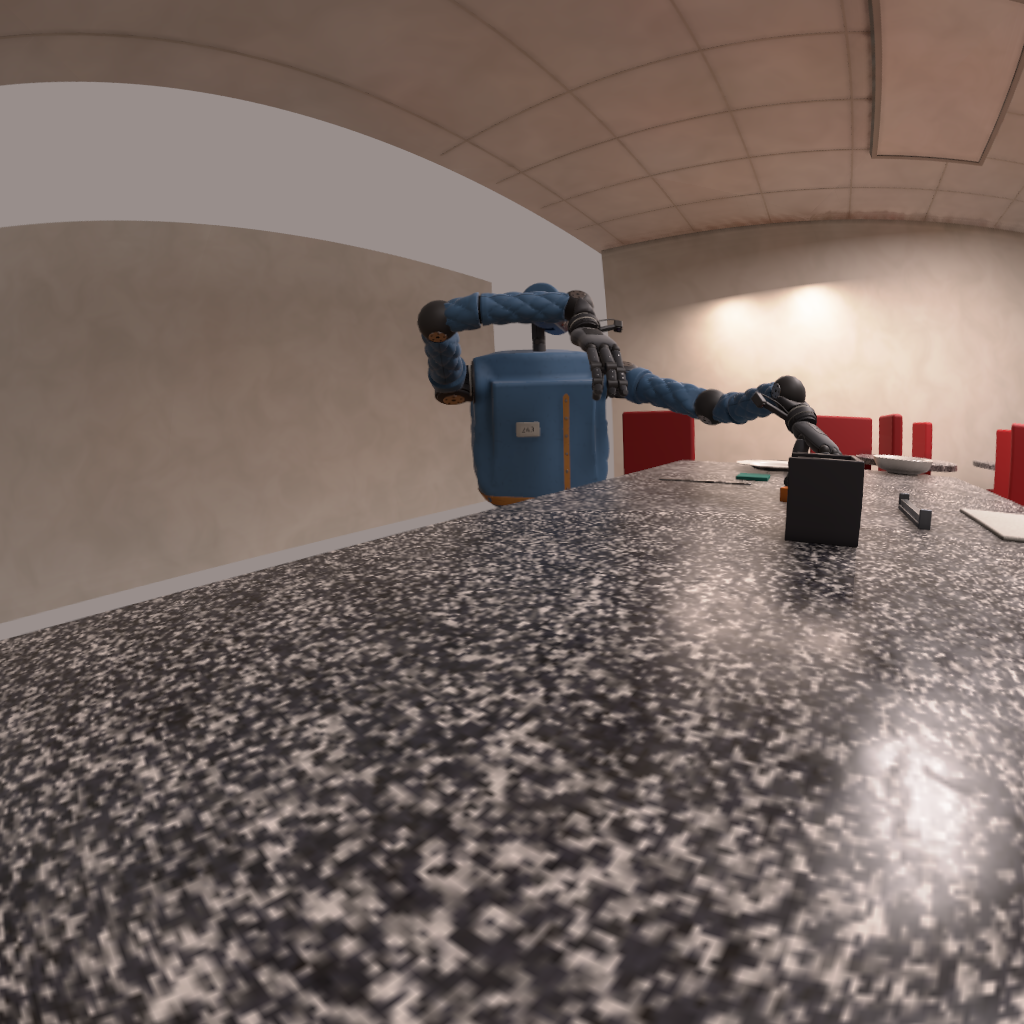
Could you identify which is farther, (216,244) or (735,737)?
(216,244)

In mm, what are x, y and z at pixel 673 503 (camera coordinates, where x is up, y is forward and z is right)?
(14, 692, 267)

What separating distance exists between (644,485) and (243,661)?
836 millimetres

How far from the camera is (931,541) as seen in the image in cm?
36.1

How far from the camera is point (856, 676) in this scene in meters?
0.172

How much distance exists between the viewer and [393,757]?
159 millimetres

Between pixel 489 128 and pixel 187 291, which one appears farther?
pixel 187 291

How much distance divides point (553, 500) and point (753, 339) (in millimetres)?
3822

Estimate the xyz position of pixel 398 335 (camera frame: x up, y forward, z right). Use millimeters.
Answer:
(1855, 4256, -1193)

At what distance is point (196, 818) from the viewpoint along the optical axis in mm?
106

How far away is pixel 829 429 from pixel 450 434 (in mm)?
3874

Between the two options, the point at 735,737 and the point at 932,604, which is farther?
the point at 932,604

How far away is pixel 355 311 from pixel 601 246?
2.684 m

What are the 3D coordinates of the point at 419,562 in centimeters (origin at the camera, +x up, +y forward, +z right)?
(-5.2, 44.0, -9.4)

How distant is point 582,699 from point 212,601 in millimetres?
333

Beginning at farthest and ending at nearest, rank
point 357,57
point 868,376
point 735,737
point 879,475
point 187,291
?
point 868,376
point 187,291
point 357,57
point 879,475
point 735,737

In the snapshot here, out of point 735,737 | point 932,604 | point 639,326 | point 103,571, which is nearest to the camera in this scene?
point 735,737

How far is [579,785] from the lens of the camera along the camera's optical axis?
0.461 feet

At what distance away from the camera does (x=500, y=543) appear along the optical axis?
0.501m

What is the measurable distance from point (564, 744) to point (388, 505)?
14.486 ft

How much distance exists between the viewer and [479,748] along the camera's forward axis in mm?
166

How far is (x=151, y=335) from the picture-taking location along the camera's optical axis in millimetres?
2355

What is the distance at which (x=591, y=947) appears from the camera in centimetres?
7.4
